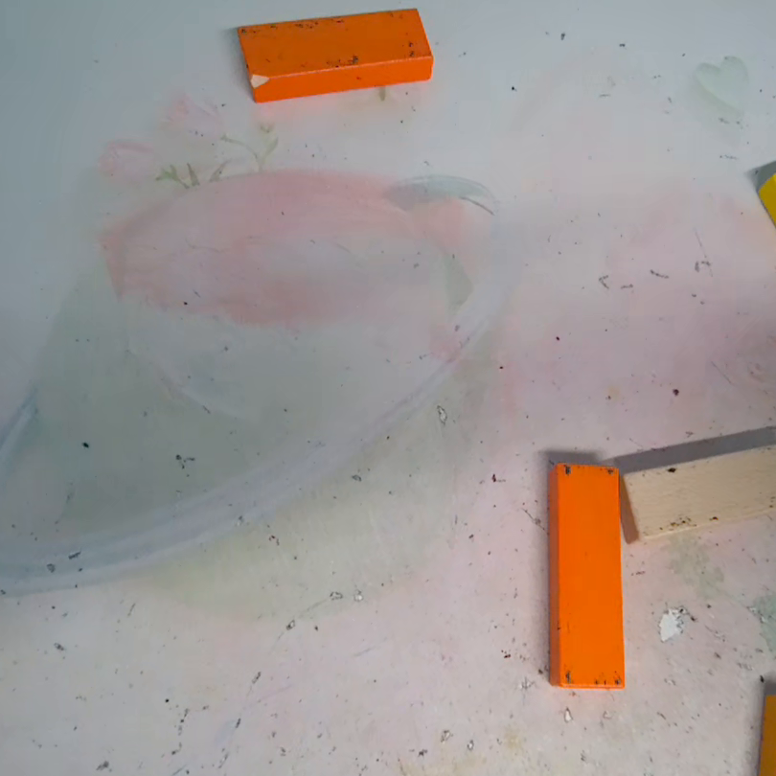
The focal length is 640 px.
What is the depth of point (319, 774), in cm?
25.3
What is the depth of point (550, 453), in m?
0.30
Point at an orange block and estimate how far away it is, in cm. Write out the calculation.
Position in the image: (347, 53)
Opposite edges: (247, 65), (427, 41)
Size in pixels = sqrt((427 - 247)^2 + (65 - 41)^2) = 182 px
Real size: about 8.7 cm
Depth = focal length * real size / size in pixels = 640 * 8.7 / 182 = 30.6 cm
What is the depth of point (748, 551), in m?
0.30
